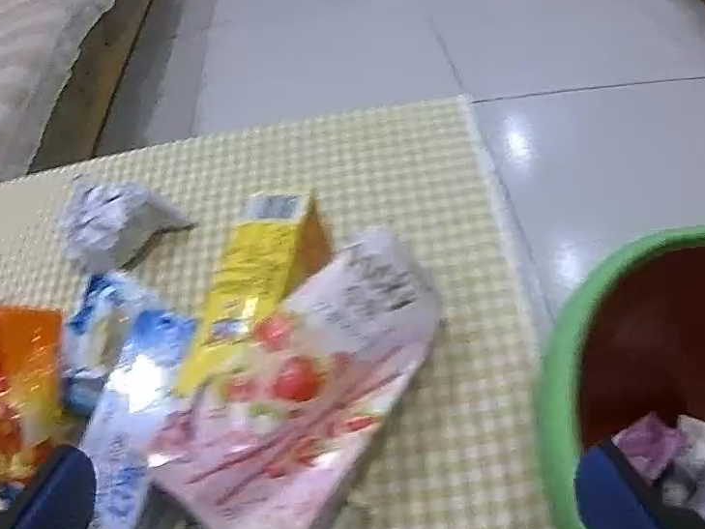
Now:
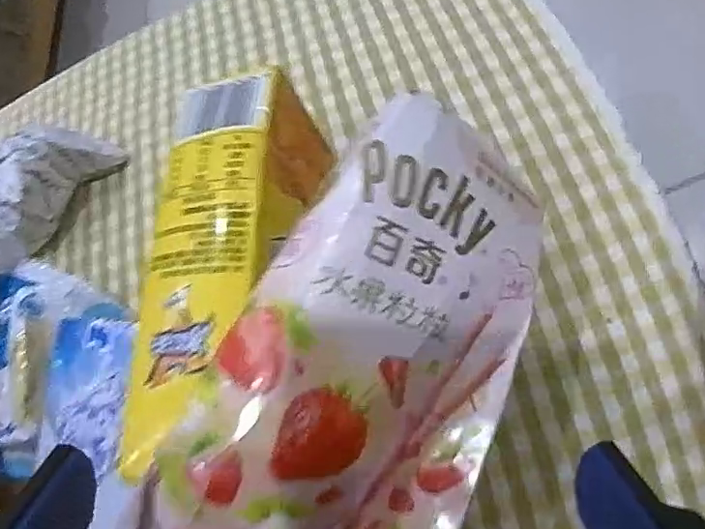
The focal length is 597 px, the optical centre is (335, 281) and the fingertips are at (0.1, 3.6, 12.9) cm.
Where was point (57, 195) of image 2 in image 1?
[142, 234]
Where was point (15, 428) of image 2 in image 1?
[89, 369]
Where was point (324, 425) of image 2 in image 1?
[301, 375]
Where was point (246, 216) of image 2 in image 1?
[281, 269]
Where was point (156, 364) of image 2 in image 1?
[211, 336]
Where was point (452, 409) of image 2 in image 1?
[370, 390]
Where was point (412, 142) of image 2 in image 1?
[375, 249]
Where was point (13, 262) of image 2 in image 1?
[103, 269]
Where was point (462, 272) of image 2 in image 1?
[390, 319]
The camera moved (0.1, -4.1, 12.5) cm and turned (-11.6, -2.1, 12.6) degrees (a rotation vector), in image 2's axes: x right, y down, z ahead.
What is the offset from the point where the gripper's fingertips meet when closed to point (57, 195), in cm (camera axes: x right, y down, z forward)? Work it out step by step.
Same point in image 1: (142, 234)
Lens distortion: too large to triangulate
Estimated depth ≈ 25.2 cm
Right of the camera ≈ -12.8 cm
Down from the camera ≈ -3.9 cm
Offset = (right, down, depth) − fingertips = (-12.8, -3.9, 25.2) − (0.1, 3.6, 12.9) = (-12.9, -7.5, 12.3) cm
Is that point where the fingertips would close? no
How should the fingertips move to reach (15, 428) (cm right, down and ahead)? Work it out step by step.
Same point in image 1: (89, 369)
Lens distortion: large, but it has little effect on this depth
Without the rotation = (89, 369) rotated by (11.6, 2.1, -12.6) degrees = (129, 296)
Shift in y = 296 − 428 = -132 px
Pixels from centre = 296 − 281 = 15 px
Depth = (focal length × move down − pixels from centre × move ahead) / shift = (597 × (-4.1) − 15 × 12.5) / (-132) = (-2447.7 − 187.5) / (-132) = -2635.2 / (-132) = 20.0 cm
Right of the camera ≈ -12.2 cm
Down from the camera ≈ 5.7 cm
Offset = (right, down, depth) − fingertips = (-12.2, 5.7, 20.0) − (0.1, 3.6, 12.9) = (-12.3, 2.1, 7.1) cm
Is that point where the fingertips would close? no
